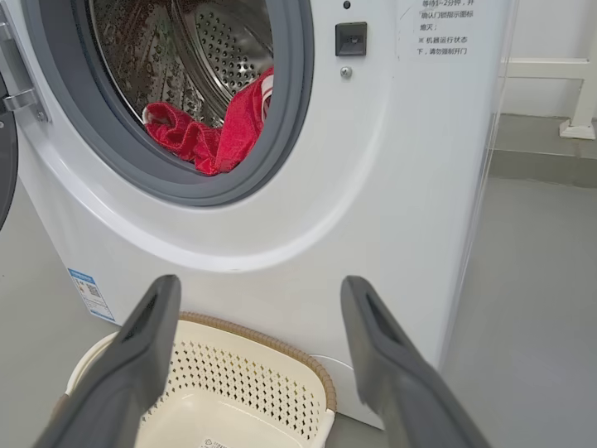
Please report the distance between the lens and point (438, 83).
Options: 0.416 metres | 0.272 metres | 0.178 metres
0.272 metres
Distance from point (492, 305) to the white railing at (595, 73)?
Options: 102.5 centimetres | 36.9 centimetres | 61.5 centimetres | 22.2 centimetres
61.5 centimetres
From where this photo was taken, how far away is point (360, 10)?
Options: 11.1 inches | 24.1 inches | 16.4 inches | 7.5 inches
11.1 inches
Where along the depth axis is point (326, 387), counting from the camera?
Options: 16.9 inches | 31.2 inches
16.9 inches
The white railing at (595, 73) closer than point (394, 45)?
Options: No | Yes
No
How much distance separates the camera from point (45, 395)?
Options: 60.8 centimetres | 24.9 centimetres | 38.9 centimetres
60.8 centimetres
